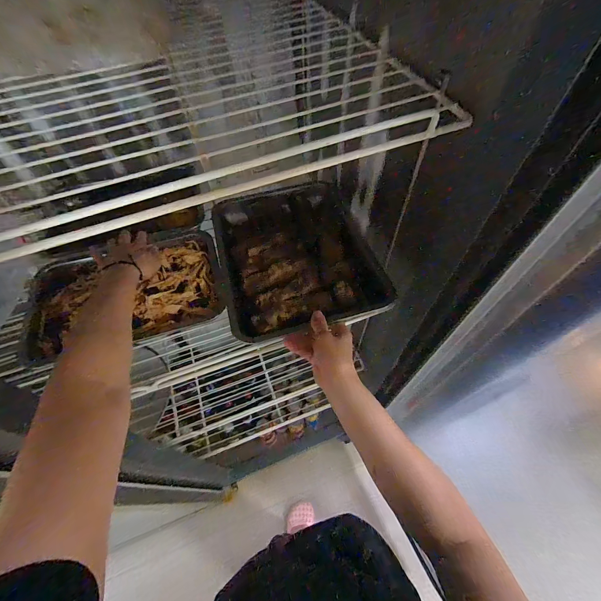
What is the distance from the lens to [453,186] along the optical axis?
1.126ft

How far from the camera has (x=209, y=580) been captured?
1.048 metres

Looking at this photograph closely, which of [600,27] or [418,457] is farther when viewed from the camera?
[418,457]

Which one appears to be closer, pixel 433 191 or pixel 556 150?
pixel 556 150

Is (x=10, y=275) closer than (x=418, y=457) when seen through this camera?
No

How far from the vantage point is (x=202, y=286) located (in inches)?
20.60

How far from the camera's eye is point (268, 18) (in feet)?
1.692

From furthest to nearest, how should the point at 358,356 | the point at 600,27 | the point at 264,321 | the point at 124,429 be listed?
1. the point at 358,356
2. the point at 264,321
3. the point at 124,429
4. the point at 600,27

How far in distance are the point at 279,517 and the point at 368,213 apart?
1179 millimetres

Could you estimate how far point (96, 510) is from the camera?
0.789ft

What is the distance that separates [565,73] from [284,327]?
0.373 m

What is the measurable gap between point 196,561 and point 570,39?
1509 millimetres

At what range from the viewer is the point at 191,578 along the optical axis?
1.038 metres

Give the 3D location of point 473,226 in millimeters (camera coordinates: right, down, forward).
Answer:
(197, -85, 340)

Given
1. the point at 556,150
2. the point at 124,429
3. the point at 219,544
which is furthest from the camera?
the point at 219,544

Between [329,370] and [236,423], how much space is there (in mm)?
813

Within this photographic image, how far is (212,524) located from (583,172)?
140.6 centimetres

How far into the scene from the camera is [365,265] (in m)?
0.502

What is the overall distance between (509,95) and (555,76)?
38mm

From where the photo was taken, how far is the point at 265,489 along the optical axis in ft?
3.840

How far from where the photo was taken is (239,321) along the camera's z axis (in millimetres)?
452

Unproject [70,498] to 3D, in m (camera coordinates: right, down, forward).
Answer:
(-0.178, 0.153, 0.232)

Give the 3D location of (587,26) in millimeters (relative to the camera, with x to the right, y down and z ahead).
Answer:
(187, -179, 195)
